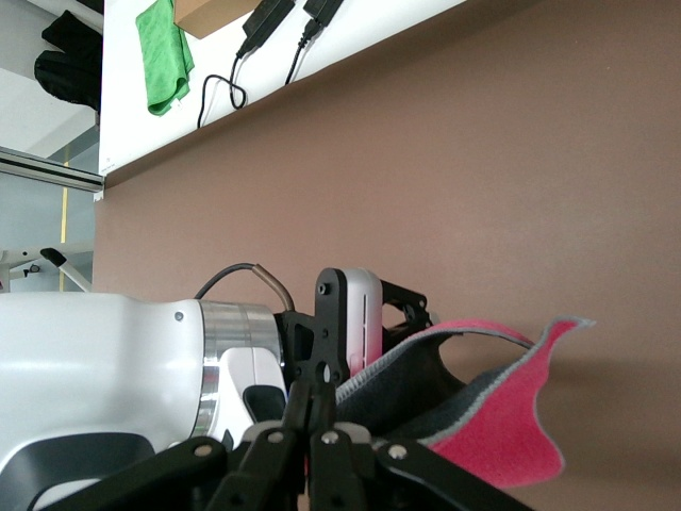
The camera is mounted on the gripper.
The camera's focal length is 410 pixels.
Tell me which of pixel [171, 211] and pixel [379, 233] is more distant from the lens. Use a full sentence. In terms of distance to the camera, between pixel [171, 211] and pixel [379, 233] the larger belongs to pixel [171, 211].
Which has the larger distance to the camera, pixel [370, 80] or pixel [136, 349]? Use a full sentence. For pixel [370, 80] versus pixel [136, 349], the deeper object is pixel [370, 80].
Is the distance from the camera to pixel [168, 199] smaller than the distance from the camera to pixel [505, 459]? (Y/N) N.
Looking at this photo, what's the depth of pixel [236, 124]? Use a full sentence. From where the picture was taken, pixel [236, 124] is about 32.7 inches away.
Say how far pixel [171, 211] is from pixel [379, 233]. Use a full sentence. The straight-line distance between pixel [171, 211] and pixel [379, 233] is 21.5 inches.
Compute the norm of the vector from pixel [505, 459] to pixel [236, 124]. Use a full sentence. The distance separating pixel [505, 459] and pixel [236, 124] is roughly 31.0 inches.
